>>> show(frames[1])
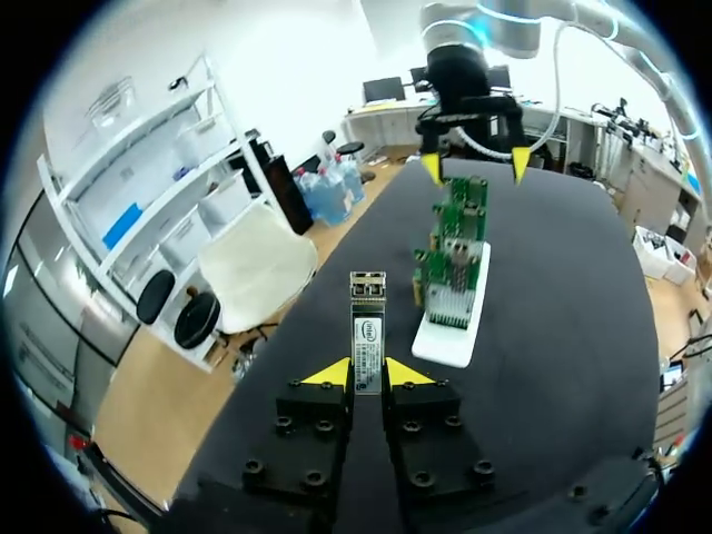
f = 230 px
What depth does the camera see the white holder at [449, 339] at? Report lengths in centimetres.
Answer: Approx. 29.0 centimetres
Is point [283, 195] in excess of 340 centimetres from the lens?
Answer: Nope
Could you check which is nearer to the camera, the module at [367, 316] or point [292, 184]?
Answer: The module at [367, 316]
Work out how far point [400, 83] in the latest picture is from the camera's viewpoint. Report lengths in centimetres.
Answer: Approx. 229.1 centimetres
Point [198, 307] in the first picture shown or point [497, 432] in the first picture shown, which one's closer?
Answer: Point [497, 432] in the first picture shown
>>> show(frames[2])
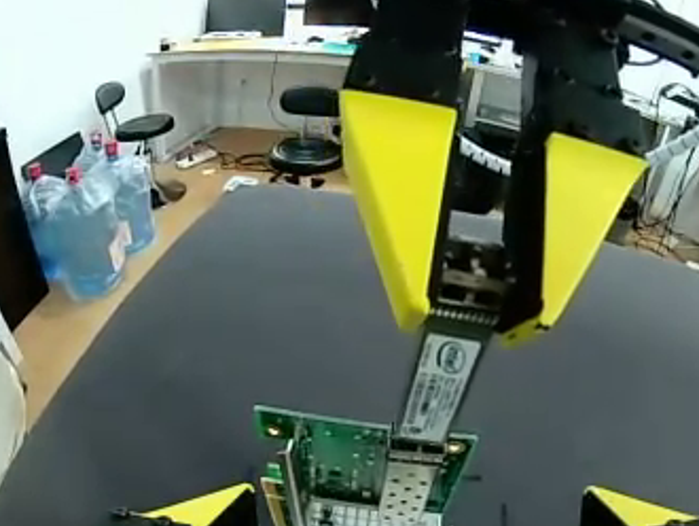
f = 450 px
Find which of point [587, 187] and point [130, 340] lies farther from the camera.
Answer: Point [130, 340]
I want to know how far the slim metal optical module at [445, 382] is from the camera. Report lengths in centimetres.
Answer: Approx. 10.2 centimetres
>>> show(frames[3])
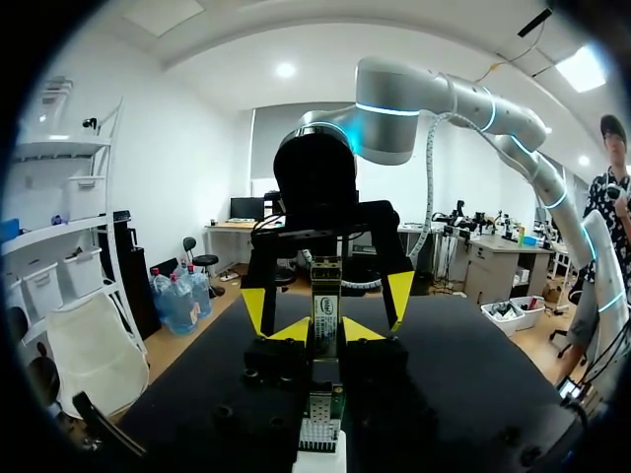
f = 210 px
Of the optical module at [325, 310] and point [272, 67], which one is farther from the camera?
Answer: Point [272, 67]
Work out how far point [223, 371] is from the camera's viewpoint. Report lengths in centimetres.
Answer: Approx. 26.7 centimetres
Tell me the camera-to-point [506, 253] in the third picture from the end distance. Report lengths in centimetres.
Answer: Approx. 36.5 centimetres
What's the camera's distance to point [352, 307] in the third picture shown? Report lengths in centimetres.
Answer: Approx. 51.7 centimetres
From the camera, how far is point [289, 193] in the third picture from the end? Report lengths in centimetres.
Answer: Approx. 180.9 centimetres
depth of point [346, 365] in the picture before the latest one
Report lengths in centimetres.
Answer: Approx. 33.9 centimetres
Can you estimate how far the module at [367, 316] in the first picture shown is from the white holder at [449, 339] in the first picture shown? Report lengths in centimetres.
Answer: Approx. 22.1 centimetres
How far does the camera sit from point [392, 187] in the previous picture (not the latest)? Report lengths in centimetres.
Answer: Approx. 9.8 centimetres
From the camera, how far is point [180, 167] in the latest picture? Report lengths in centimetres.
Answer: Approx. 185.4 centimetres
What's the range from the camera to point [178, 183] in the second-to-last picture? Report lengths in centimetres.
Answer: Approx. 235.9 centimetres
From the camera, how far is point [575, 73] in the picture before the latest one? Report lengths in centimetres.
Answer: Approx. 11.2 centimetres
